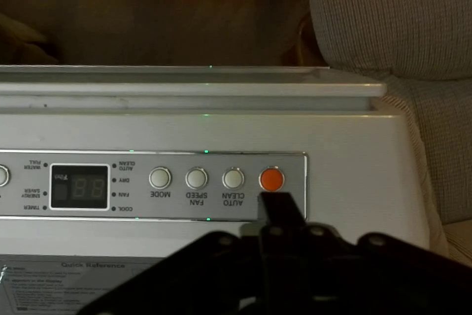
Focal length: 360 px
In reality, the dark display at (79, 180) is 4.0 cm wide.
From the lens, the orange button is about 24.9 cm away.
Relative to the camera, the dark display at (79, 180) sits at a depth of 25.5 cm.
